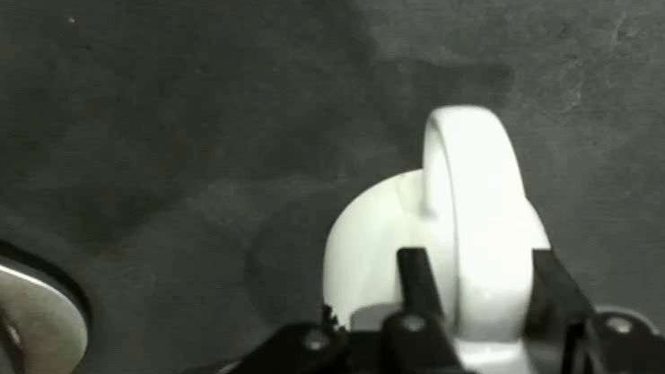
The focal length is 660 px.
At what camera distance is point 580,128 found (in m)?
0.224

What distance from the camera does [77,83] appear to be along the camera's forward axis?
214 mm

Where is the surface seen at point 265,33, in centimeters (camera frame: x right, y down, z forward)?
(-2.0, -4.7, 20.5)

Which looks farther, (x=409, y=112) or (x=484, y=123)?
(x=409, y=112)

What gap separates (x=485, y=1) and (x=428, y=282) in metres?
0.097

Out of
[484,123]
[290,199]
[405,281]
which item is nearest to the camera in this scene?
[405,281]

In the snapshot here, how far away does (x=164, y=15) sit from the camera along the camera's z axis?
201 millimetres

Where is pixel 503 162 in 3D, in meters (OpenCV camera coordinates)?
(0.043, -0.006, 0.166)

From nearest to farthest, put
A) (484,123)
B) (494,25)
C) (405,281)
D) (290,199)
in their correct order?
(405,281)
(484,123)
(494,25)
(290,199)

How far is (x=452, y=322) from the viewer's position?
15.7 cm

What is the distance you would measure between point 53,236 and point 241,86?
97 millimetres

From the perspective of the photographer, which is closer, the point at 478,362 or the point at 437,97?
the point at 478,362

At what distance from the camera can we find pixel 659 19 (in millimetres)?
202

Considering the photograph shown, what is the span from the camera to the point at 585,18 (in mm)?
202

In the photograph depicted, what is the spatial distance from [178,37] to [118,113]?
3.5 centimetres

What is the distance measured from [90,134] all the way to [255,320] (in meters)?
0.101

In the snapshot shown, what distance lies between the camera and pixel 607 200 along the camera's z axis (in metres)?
0.241

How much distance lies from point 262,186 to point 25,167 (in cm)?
8.1

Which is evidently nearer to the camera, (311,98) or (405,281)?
(405,281)

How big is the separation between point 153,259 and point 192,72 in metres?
0.082

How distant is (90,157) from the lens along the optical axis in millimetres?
229

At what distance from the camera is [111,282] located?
0.857 ft

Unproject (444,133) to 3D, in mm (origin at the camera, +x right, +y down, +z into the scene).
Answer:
(30, -14, 175)
